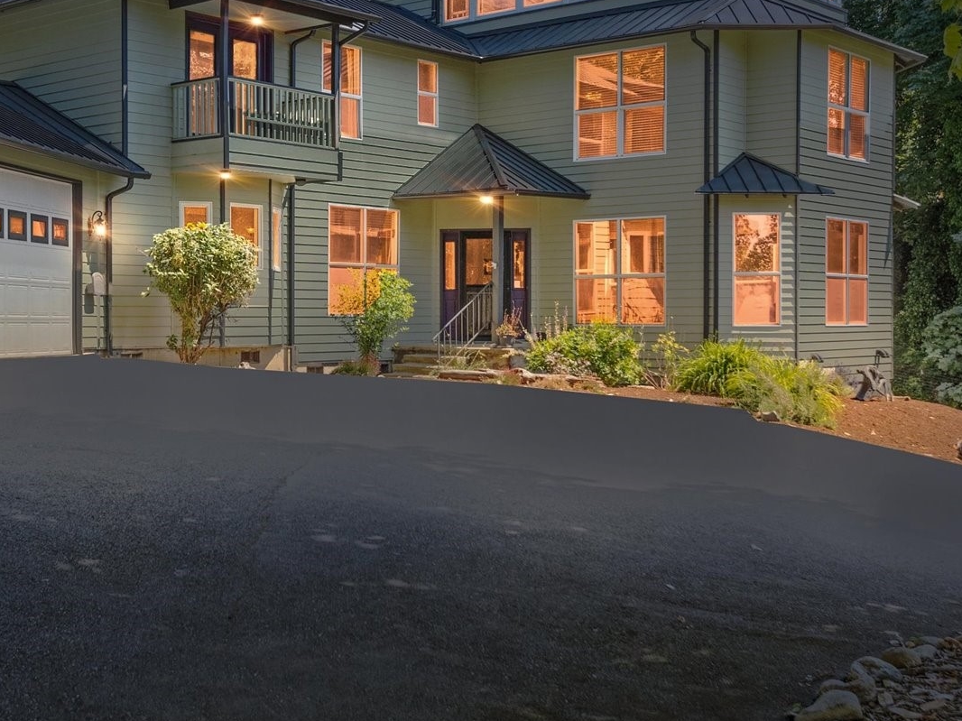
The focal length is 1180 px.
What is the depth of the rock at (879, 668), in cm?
484.4
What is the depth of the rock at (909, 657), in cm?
501.6
